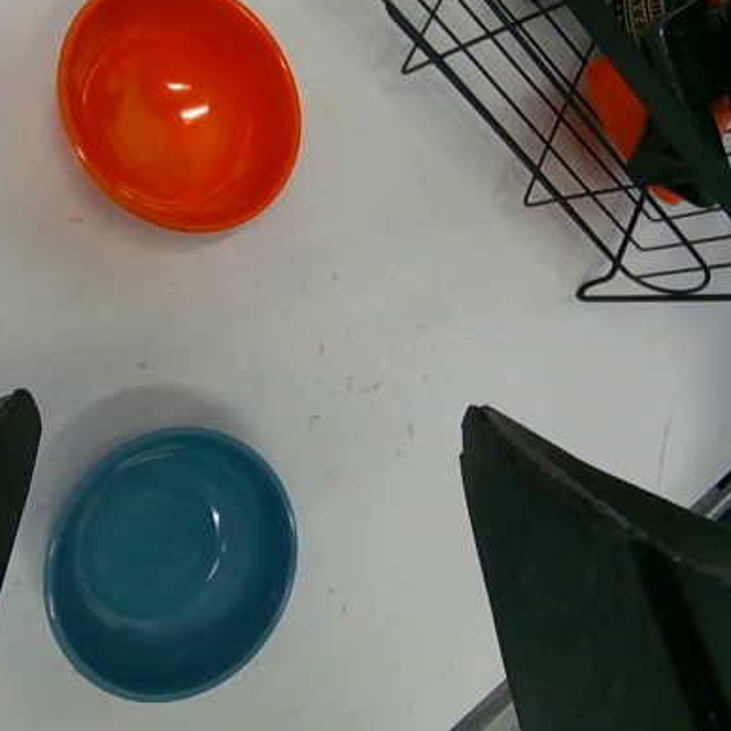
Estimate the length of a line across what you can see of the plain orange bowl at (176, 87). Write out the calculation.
Physical span: about 11.1 cm
Opposite edges: (83, 7), (274, 198)
Apparent span = sqrt((274 - 83)^2 + (198 - 7)^2) = 270 px
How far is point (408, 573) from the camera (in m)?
0.432
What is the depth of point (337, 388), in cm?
41.2
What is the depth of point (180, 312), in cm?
36.8
